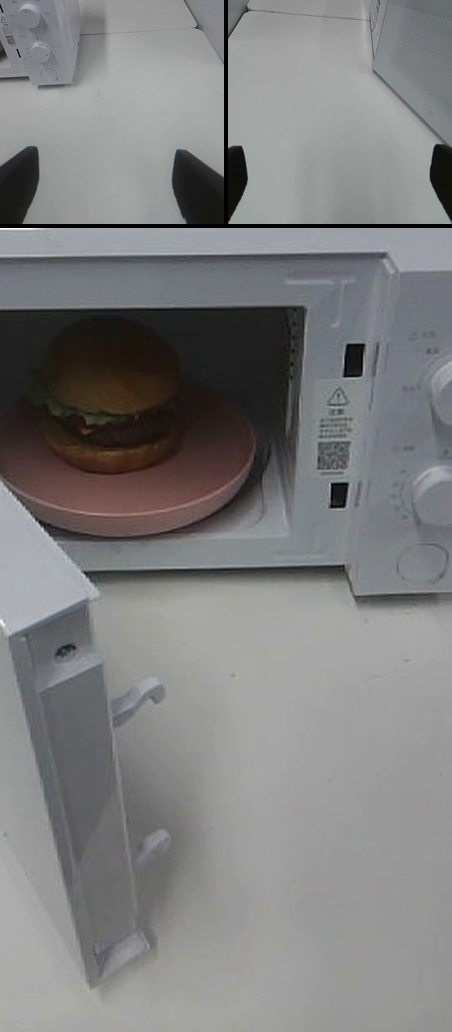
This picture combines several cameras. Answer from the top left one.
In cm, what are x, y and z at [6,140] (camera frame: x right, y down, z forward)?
(-20.0, 5.3, 44.3)

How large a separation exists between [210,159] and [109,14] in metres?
0.563

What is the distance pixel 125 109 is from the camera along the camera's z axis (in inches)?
18.88

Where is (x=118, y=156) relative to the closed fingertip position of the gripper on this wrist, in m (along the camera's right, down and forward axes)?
(0.013, 0.051, 0.286)

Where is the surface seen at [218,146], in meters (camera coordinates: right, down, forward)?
(0.185, 0.059, 0.413)

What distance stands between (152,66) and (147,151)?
0.245 meters

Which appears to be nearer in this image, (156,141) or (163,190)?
(163,190)

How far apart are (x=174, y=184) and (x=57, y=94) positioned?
1.426ft

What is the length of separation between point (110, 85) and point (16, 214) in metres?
0.451

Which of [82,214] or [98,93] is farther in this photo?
[98,93]

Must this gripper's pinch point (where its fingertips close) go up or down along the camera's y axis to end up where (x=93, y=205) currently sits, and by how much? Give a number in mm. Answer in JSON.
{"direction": "down", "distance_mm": 112}

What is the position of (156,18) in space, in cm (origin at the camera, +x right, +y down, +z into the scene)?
(13.7, -29.2, 72.4)

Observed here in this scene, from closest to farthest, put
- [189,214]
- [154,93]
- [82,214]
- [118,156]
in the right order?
[189,214] < [82,214] < [118,156] < [154,93]

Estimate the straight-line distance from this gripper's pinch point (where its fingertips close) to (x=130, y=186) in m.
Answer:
0.268

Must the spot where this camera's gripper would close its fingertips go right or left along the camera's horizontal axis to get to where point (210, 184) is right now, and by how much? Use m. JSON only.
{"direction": "right", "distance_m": 0.038}

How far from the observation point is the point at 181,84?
52.4 cm

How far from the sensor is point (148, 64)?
575mm

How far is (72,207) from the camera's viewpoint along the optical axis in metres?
0.355

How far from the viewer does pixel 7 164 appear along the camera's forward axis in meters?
0.092

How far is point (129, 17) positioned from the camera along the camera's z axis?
0.739 metres

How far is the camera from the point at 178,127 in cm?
44.5

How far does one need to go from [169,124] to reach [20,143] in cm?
28.3

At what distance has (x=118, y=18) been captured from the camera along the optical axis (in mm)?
738

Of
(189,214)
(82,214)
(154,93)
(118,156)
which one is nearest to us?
(189,214)

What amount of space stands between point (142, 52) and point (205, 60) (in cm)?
15.5

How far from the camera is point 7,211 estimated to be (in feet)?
0.272

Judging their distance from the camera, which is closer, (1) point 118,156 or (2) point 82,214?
(2) point 82,214
